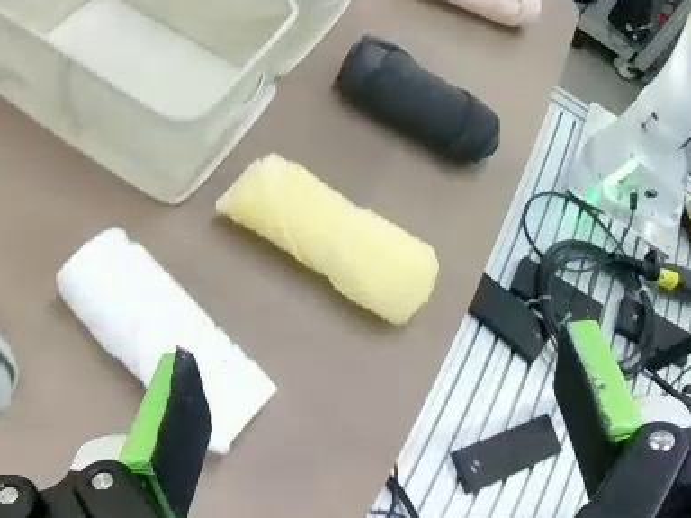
Operator: Tell me which of the yellow roll and the dark grey towel sits nearer to the lens.
Robot: yellow roll
Operator: How long is the dark grey towel at its longest point? (in inches)
Robot: 8.1
Operator: What gripper opening do I need for the yellow roll? (in inches)
Robot: 3.0
